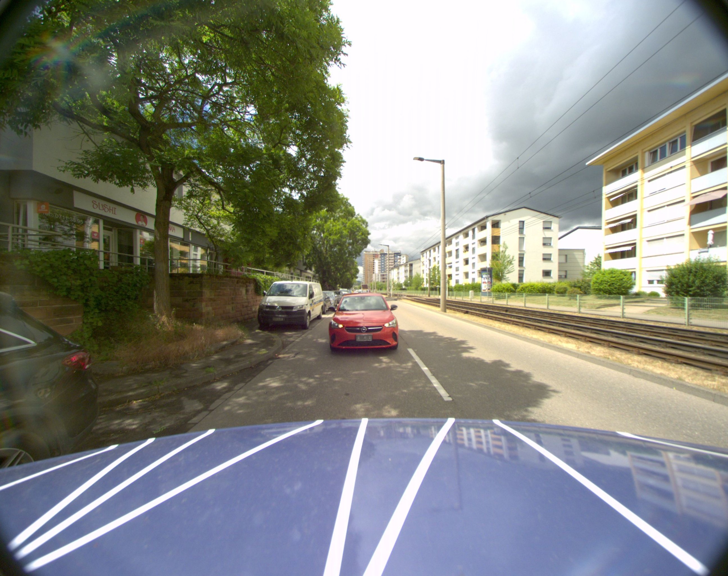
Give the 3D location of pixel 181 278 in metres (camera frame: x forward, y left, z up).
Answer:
(7.66, 5.52, 0.37)

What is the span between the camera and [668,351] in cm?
685

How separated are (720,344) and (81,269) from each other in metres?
16.1

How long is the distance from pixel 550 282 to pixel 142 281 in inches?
1642

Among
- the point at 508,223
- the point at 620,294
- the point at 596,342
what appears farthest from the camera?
the point at 508,223

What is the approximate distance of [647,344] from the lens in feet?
24.6

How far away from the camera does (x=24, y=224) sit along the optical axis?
23.0 ft

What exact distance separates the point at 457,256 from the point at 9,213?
57882 millimetres

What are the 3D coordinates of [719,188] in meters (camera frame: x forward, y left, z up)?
(17.41, -24.13, 6.99)

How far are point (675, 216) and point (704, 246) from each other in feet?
9.73

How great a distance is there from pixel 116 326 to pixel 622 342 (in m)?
14.1

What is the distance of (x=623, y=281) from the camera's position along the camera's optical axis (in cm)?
2056

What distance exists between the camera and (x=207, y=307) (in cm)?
802

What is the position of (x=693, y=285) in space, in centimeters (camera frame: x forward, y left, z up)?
(1281, -1646, 26)

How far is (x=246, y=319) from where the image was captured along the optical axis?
10.6 metres

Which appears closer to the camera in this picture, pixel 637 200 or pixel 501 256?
pixel 637 200

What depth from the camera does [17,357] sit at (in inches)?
71.5

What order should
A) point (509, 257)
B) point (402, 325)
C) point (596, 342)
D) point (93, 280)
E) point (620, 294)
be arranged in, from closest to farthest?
point (93, 280)
point (596, 342)
point (402, 325)
point (620, 294)
point (509, 257)

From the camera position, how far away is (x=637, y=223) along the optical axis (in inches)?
906

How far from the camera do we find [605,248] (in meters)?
26.6

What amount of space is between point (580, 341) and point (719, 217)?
2073cm

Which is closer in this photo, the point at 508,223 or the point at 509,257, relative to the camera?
the point at 509,257

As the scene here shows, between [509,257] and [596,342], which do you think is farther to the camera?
[509,257]
